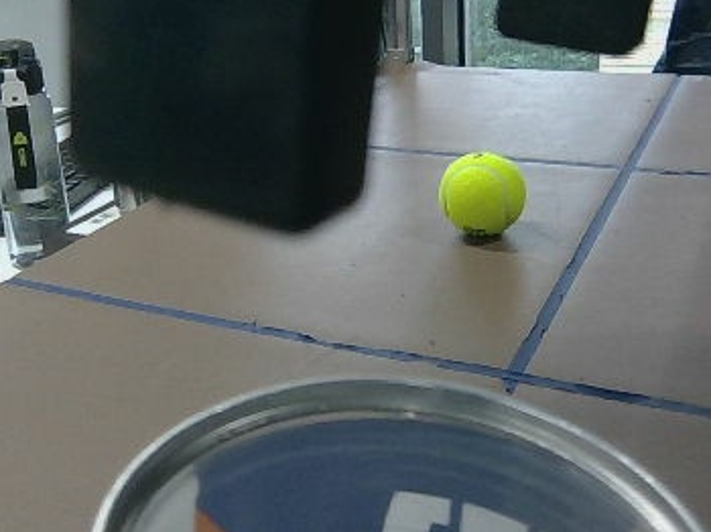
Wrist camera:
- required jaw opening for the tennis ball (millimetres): 66
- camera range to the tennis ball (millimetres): 728
